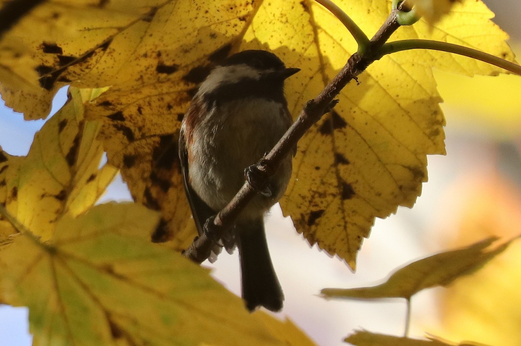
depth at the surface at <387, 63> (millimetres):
389
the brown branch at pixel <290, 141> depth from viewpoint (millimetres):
350
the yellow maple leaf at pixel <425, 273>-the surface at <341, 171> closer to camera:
yellow maple leaf at pixel <425, 273>
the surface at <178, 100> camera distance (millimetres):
417
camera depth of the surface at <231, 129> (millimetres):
517
